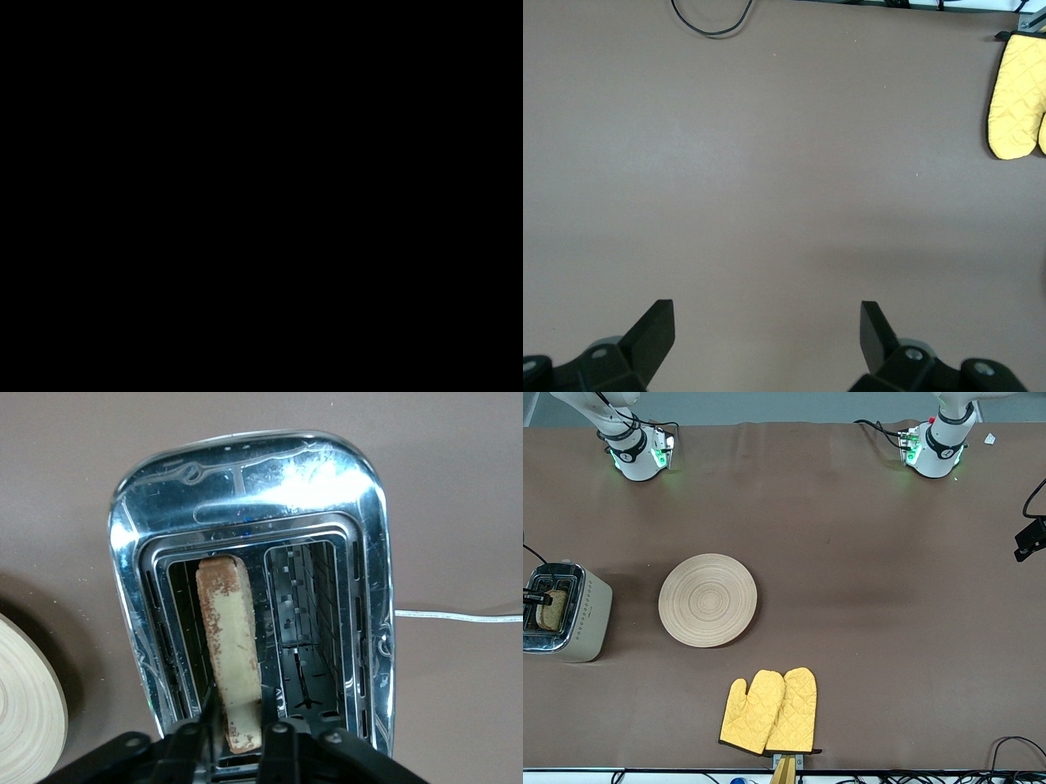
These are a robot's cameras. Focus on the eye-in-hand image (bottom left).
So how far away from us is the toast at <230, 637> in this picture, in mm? around 146 mm
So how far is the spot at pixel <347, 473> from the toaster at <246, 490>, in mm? around 50 mm
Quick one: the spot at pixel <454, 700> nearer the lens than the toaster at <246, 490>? no
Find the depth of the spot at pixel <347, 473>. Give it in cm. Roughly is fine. around 15 cm
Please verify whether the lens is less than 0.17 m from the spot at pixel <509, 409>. no
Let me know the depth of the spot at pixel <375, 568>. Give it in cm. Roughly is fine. around 17 cm
